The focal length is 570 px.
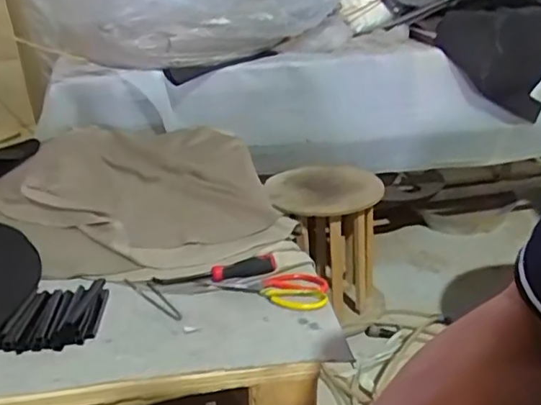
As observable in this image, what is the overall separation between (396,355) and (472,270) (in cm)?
50.5

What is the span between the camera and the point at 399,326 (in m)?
1.490

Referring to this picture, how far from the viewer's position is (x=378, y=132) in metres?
1.629

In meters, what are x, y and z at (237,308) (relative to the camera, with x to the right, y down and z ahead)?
(-0.048, 0.155, 0.840)

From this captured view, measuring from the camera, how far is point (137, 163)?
4.313 ft

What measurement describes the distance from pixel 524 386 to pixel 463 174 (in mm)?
1441

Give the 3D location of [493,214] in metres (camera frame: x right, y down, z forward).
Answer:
(0.763, 0.042, 1.956)

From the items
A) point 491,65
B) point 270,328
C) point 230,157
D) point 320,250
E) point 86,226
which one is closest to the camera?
point 270,328

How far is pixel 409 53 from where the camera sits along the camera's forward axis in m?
1.533

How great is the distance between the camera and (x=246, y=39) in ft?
4.771

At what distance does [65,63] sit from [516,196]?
151.7 cm

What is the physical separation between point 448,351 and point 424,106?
1.315 m

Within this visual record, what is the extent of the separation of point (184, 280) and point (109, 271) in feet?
0.401

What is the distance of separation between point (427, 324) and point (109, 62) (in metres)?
1.076

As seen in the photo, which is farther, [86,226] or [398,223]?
[398,223]

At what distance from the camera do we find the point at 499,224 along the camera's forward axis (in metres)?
1.912

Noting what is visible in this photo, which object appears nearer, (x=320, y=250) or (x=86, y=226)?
(x=86, y=226)

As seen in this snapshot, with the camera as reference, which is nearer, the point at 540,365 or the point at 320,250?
the point at 540,365

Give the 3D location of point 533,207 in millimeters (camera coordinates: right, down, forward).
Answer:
(913, 17, 1979)

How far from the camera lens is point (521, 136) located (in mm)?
1619

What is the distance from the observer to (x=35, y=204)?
1102 millimetres

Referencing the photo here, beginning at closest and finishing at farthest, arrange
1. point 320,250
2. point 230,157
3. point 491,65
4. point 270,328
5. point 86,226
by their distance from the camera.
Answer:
point 270,328 → point 86,226 → point 230,157 → point 491,65 → point 320,250

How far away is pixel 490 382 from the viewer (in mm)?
365
